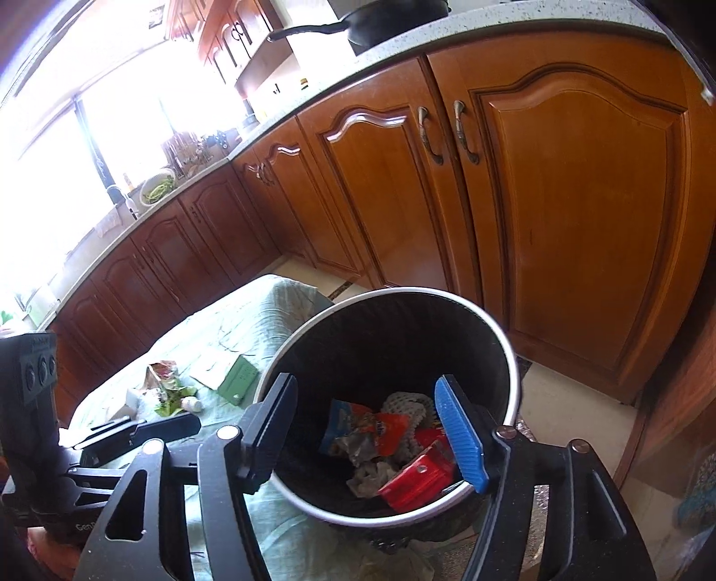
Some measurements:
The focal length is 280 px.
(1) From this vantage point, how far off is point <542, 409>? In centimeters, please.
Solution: Approx. 51.8 cm.
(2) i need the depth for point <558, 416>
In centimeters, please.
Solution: Approx. 48.6 cm.
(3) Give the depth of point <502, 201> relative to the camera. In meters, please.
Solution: Approx. 0.404 m.
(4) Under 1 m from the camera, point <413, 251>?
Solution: Yes.
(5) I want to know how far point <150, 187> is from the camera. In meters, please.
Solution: Approx. 1.321 m.
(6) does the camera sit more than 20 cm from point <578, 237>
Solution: Yes.
